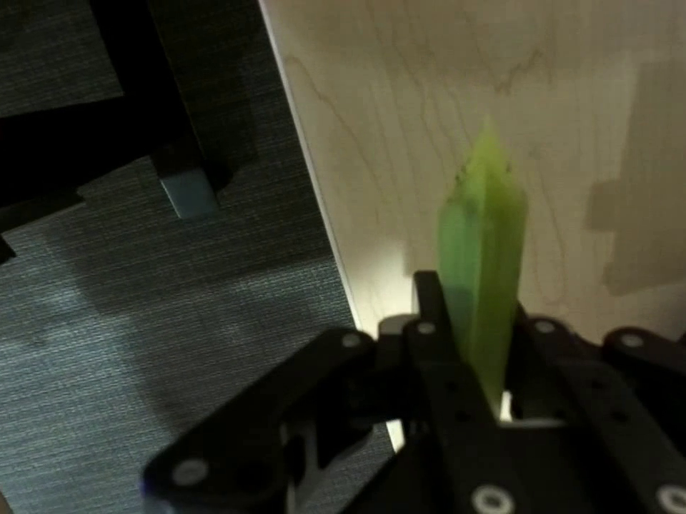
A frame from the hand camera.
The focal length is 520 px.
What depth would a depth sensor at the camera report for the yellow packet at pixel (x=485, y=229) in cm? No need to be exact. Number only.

12

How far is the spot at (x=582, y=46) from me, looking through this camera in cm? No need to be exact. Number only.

20

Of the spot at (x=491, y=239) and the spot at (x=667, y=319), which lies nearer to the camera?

spot at (x=491, y=239)

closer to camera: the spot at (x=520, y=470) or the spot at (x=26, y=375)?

spot at (x=520, y=470)

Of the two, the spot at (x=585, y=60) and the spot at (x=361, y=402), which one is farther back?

spot at (x=585, y=60)

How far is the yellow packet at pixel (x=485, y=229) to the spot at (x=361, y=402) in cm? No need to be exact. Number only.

5

